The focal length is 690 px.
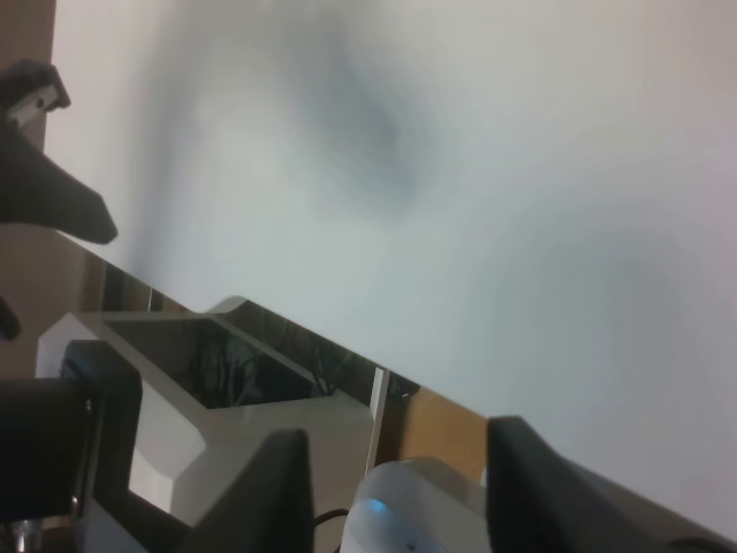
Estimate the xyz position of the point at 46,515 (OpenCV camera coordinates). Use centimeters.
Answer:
(-22.0, 16.1, 48.3)

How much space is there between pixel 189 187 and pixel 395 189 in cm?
19.8

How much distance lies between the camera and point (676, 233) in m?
0.211

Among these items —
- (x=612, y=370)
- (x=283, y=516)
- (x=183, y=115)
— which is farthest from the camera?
(x=183, y=115)

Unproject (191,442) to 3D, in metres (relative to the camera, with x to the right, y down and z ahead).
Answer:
(-0.292, 0.271, 1.170)

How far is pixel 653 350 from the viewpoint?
8.59 inches

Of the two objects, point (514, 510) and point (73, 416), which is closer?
point (514, 510)

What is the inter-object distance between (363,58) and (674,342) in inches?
7.51

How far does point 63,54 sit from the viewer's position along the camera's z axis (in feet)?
2.168

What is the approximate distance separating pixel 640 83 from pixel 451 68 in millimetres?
84

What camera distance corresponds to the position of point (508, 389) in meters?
0.258

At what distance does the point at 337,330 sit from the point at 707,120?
188 millimetres

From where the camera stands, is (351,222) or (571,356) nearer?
(571,356)

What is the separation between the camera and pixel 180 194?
1.522 feet

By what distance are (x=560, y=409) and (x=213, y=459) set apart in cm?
99.9

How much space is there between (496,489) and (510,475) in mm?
11

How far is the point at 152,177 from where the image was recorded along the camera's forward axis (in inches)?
19.60

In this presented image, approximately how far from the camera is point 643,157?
219 mm

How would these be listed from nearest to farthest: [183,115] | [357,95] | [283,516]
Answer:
[283,516]
[357,95]
[183,115]

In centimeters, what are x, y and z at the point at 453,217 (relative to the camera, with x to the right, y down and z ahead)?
(3.5, -2.6, 27.9)

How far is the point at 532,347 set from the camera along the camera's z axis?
0.250 meters

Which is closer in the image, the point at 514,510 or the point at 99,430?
the point at 514,510

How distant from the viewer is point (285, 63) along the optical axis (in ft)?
1.226
